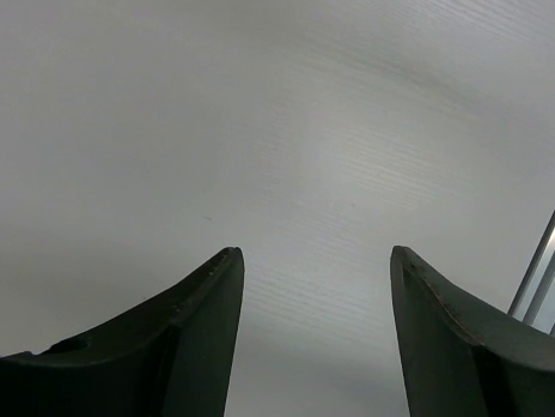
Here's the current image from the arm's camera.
Please report the distance between the lens and the spot at pixel (86, 70). No need to be exact. Use a full sentence. In camera coordinates, the spot at pixel (86, 70) has a depth of 14 in.
Which has the larger depth value, the spot at pixel (62, 70) or the spot at pixel (168, 327)? Use a full sentence. Comparing the spot at pixel (62, 70) with the spot at pixel (168, 327), the object at greater depth is the spot at pixel (62, 70).
Estimate the distance between the camera and the spot at pixel (245, 415). No need to be exact. Use a full sentence. The spot at pixel (245, 415) lies at roughly 16 in from the camera.
the depth at the spot at pixel (288, 327)? No need to be exact. Use a full sentence. The picture puts the spot at pixel (288, 327) at a depth of 16 in.
If I'm looking through this camera, how far away is the spot at pixel (535, 52)? No need to be exact. Use a full sentence. The range from the camera to the spot at pixel (535, 52) is 14 in.
